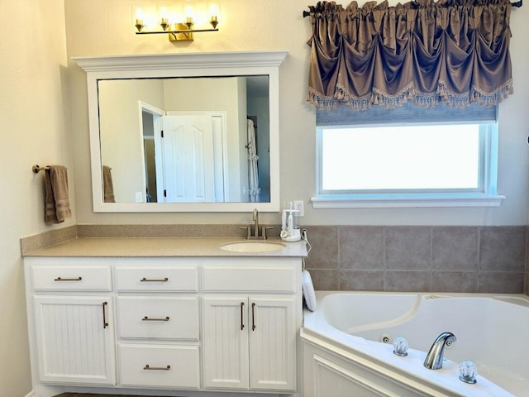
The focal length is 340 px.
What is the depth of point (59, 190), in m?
2.205
